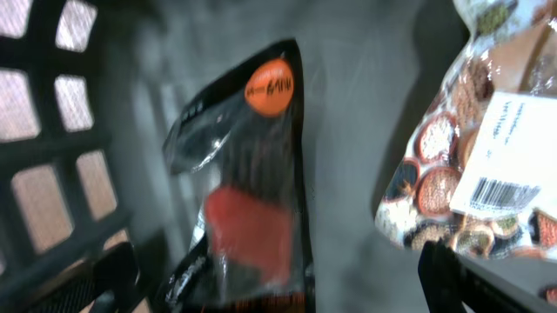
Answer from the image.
In this picture, the printed barcode is left of the gripper or right?
Answer:
right
Is the white barcode label at pixel (507, 143) right of the gripper or left of it?
Answer:
right
